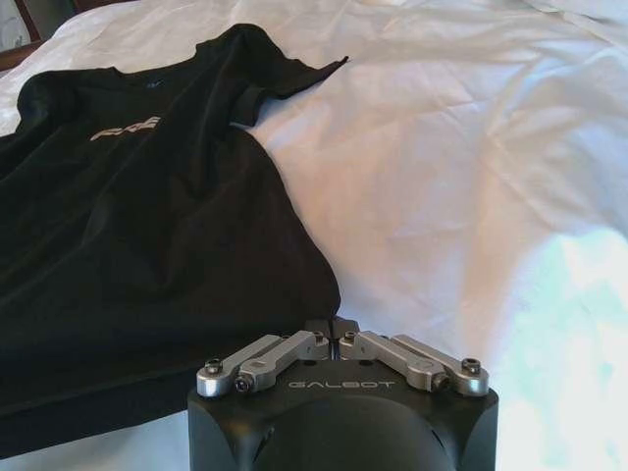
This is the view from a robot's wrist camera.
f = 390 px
nearest to cam (the surface at 588,421|the surface at 143,234)	surface at 588,421
distance camera to the shirt @ 148,227 (centimetres)	33.4
the surface at 616,254 depth from viewpoint (centimetres)	23.2
the surface at 597,319 depth (from camera) (centimetres)	22.3
Euclidean the surface at 588,421–the surface at 616,254 (centimetres)	9.9
extra depth of the surface at 295,93 over the surface at 343,163 (centimetres)	10.7
estimated 3D distance, the surface at 295,93 to the shirt @ 148,227 (centimetres)	24.8
range the surface at 343,163 to the surface at 143,234 (centimetres)	18.9
